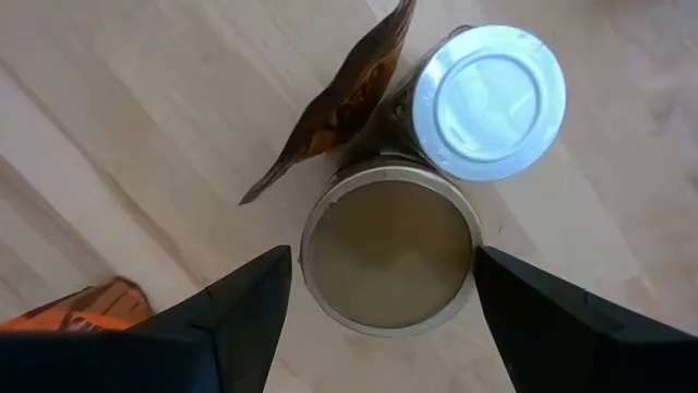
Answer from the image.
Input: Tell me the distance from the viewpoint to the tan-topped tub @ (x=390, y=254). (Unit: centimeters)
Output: Around 11.1 centimetres
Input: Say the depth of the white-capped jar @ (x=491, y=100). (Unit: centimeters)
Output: Around 10.1 centimetres
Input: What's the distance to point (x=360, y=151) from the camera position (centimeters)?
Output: Around 21.3 centimetres
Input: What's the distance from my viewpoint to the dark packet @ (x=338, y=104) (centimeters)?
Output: Around 9.5 centimetres
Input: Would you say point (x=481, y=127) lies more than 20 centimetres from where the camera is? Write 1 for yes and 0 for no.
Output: 0
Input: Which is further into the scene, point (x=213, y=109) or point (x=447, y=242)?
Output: Point (x=213, y=109)
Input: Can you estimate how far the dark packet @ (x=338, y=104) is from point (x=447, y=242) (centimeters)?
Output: Around 5.3 centimetres
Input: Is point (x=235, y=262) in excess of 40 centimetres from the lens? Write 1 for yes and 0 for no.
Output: 0
